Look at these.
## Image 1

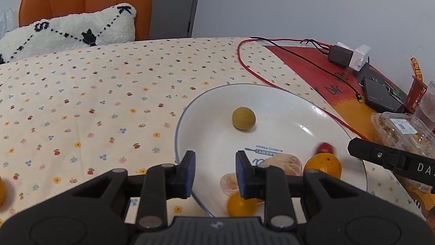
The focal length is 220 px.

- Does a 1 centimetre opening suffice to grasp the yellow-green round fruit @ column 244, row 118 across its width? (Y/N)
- N.
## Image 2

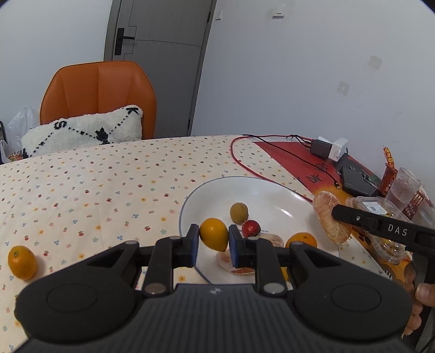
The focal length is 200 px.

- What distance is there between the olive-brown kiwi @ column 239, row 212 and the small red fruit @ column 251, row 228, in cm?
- 2.9 centimetres.
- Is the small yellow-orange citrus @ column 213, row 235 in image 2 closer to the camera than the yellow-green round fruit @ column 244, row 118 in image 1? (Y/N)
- Y.
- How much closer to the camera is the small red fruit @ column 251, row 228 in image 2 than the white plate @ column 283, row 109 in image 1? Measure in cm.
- 3.8 centimetres.
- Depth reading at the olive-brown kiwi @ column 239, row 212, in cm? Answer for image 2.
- 26.4 centimetres.
